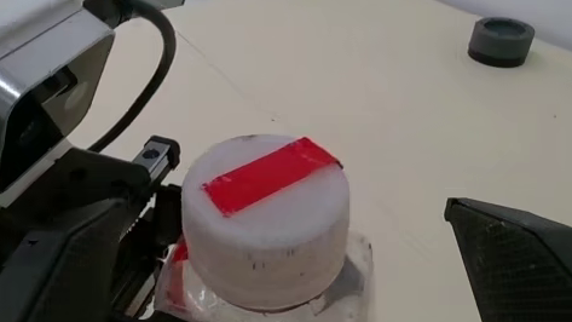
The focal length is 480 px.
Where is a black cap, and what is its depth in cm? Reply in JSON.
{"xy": [501, 41], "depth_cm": 52.9}
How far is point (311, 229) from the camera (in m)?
0.099
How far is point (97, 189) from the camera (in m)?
0.153
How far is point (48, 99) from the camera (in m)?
0.119
